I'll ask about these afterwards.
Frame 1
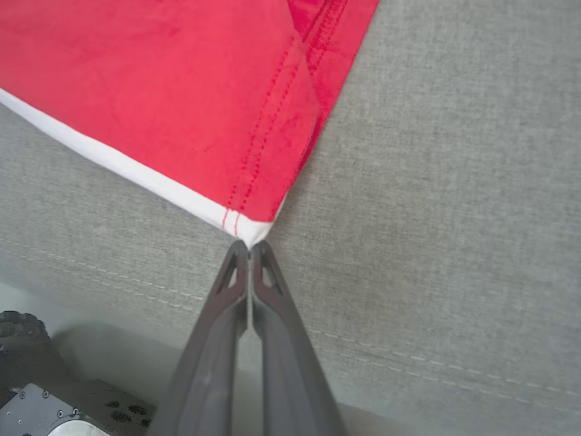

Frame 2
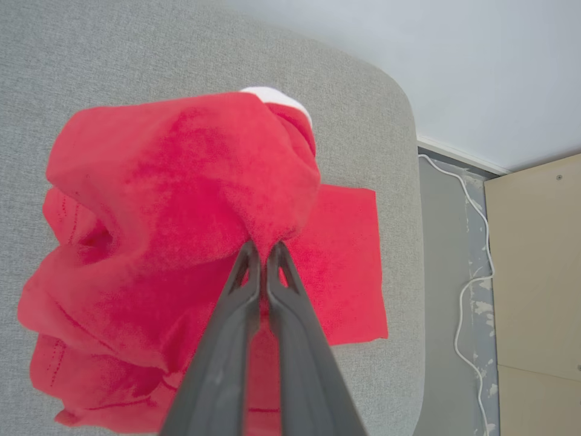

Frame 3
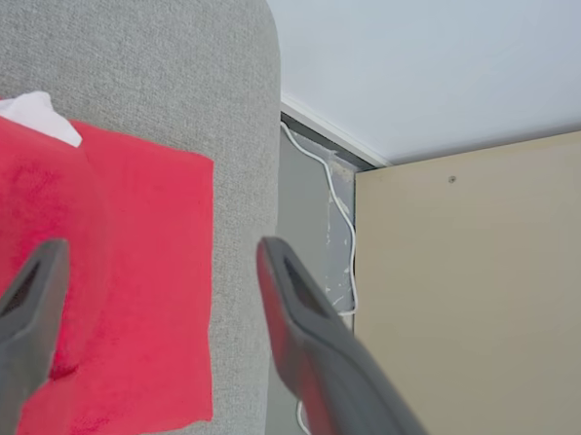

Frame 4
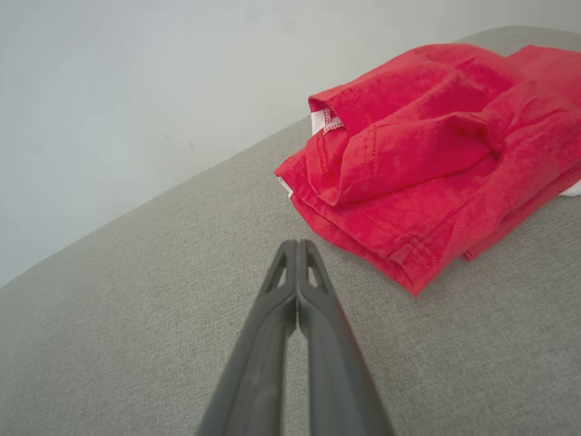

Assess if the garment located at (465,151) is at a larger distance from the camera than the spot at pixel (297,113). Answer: No
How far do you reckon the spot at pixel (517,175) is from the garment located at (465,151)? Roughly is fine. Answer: 3 centimetres
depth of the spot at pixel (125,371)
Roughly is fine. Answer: 23 centimetres
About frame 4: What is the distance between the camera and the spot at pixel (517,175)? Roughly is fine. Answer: 14 centimetres
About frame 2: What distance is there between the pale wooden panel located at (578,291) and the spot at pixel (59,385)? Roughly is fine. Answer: 108 centimetres
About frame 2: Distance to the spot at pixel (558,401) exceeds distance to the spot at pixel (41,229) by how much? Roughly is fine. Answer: 59 centimetres
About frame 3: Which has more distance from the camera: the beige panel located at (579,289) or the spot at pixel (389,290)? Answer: The spot at pixel (389,290)
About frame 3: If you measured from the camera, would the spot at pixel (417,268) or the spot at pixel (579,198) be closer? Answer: The spot at pixel (579,198)
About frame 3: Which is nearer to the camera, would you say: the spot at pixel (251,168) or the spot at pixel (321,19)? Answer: The spot at pixel (251,168)
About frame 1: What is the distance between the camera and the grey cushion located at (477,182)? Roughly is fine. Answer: 11 centimetres
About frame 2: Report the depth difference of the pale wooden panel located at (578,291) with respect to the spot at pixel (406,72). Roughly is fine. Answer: 19 centimetres
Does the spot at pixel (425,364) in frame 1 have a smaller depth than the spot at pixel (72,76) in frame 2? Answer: Yes
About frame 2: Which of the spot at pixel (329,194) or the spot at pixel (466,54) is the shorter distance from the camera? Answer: The spot at pixel (329,194)
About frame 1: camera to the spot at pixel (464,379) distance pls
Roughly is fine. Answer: 12 centimetres
